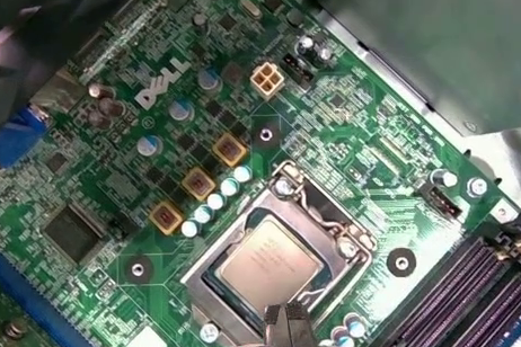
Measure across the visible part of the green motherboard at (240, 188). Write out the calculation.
True size ~ 16.0 cm
Edges: (92, 343), (362, 62)
Size in pixels = sqrt((362 - 92)**2 + (343 - 62)**2) = 390 px
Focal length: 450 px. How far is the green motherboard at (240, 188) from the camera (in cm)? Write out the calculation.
Depth = focal length * true size / size in pixels = 450 * 16.0 / 390 = 18.5 cm
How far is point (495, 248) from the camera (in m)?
0.172
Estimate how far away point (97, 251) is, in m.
0.181
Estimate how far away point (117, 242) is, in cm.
18.2
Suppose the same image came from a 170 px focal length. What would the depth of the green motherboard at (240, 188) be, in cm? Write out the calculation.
Depth = focal length * true size / size in pixels = 170 * 16.0 / 390 = 7.0 cm
